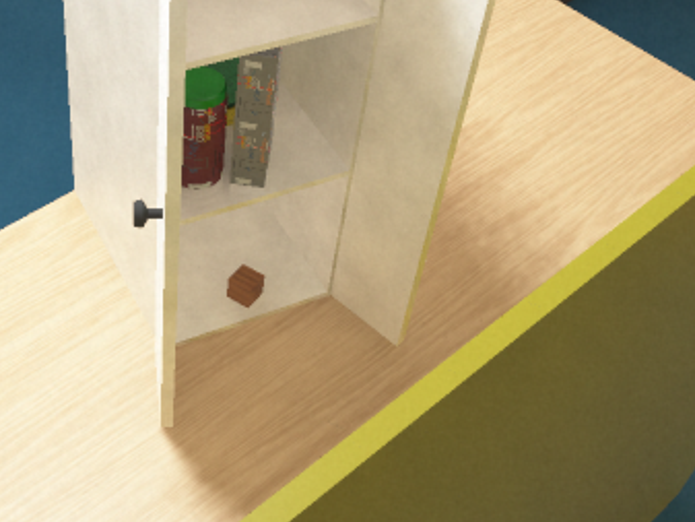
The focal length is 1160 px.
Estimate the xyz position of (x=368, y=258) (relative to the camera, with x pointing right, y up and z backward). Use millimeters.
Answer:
(24, 2, -1380)

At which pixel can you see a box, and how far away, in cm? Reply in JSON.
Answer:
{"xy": [254, 116], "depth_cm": 120.3}

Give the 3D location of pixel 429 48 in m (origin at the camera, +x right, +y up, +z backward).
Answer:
(0.080, 0.207, -1.141)

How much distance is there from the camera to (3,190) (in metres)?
2.713

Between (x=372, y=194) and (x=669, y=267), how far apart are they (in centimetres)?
37.3

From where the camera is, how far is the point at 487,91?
5.905 ft

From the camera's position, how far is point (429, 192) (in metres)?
1.246

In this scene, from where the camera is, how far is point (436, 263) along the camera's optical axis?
1.538 meters

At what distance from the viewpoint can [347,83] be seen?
4.131 feet

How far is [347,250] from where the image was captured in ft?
4.593

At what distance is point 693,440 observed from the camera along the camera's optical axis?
2.016 metres

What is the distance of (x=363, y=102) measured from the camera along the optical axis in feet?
4.080

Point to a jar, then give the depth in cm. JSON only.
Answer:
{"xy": [203, 128], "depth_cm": 119.2}
